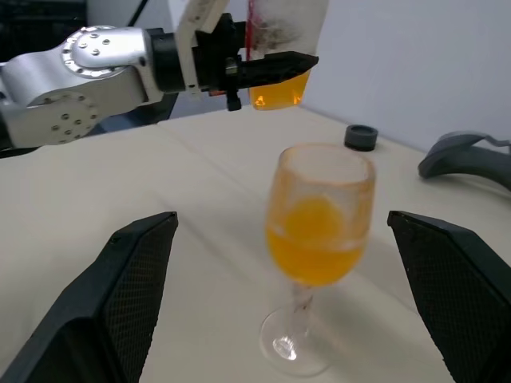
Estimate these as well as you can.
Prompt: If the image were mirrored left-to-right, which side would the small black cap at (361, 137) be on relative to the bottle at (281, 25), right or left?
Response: left

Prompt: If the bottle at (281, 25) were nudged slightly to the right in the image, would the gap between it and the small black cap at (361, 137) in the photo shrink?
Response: yes

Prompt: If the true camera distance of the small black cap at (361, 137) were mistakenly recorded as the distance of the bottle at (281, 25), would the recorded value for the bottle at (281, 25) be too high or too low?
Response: too high

